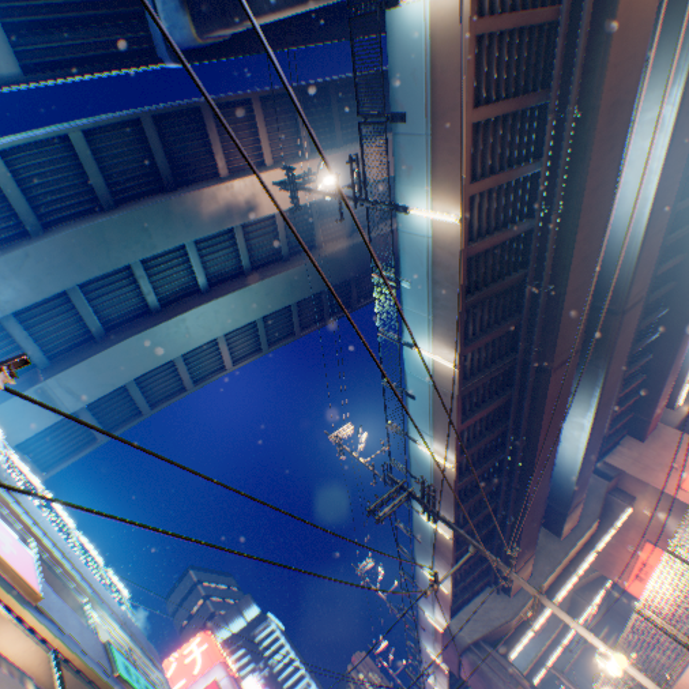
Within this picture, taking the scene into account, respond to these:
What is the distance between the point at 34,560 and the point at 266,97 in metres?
22.9

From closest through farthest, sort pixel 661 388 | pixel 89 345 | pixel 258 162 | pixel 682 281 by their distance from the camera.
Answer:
pixel 89 345 < pixel 258 162 < pixel 682 281 < pixel 661 388

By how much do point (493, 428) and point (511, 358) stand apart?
3.61 metres

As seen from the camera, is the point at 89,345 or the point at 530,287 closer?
the point at 530,287

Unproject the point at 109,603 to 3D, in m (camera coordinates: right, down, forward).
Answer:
(-6.93, 7.66, 12.30)

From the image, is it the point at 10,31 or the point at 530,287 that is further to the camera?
the point at 10,31

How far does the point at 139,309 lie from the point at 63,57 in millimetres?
10971

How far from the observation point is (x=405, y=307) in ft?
51.4

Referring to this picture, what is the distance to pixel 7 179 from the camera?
1727 centimetres

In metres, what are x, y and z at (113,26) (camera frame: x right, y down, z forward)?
(-9.92, -13.57, 19.03)

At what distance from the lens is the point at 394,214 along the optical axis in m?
31.7

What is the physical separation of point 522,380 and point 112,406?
20726 millimetres

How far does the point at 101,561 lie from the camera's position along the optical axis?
15.0 metres

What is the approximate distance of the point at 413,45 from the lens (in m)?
11.1

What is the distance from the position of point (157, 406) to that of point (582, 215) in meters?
22.8

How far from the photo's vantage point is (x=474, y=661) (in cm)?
2300

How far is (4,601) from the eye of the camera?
668cm

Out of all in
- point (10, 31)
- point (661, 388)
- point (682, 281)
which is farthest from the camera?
point (661, 388)

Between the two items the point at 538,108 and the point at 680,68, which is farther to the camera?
the point at 680,68

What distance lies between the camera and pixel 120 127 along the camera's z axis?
1955 cm

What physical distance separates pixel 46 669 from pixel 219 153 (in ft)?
70.0

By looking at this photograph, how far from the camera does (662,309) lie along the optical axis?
2791cm

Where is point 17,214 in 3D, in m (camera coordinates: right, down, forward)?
(-13.68, -5.38, 18.04)
